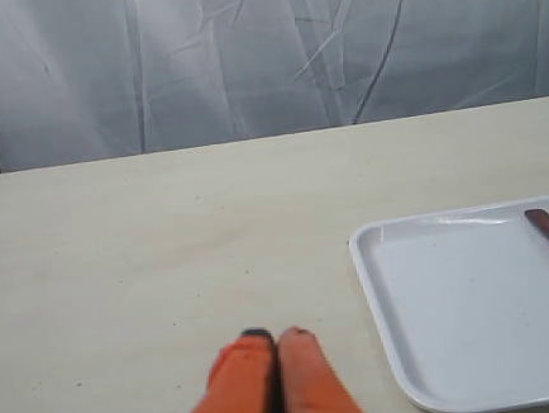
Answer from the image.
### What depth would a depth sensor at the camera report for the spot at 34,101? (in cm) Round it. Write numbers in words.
eighty-one centimetres

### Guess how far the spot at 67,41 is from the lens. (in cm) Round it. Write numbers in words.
seventy-eight centimetres

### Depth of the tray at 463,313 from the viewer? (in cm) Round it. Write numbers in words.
forty-one centimetres

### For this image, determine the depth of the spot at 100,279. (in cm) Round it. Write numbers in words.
fifty-one centimetres

